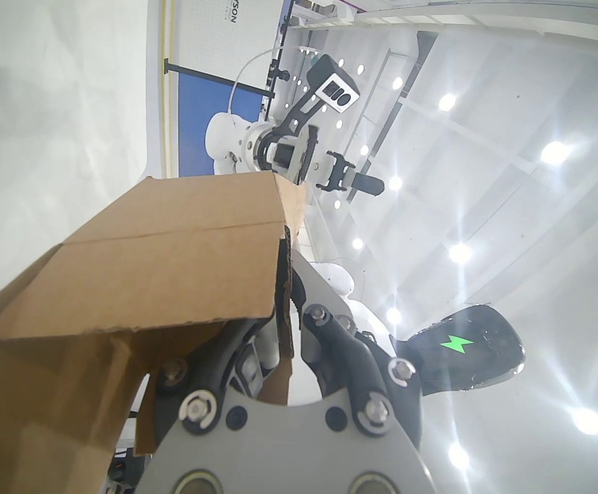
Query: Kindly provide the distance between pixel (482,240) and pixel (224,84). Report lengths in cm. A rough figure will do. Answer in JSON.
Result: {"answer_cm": 460}
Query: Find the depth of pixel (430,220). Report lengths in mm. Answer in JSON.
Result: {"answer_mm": 4720}
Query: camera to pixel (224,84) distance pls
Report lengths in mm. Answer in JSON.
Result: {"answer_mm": 2566}
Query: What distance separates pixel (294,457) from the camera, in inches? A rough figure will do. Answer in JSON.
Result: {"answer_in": 2}
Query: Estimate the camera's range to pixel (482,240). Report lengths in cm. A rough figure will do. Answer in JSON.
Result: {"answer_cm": 404}
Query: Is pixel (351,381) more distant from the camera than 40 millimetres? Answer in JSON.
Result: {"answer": true}
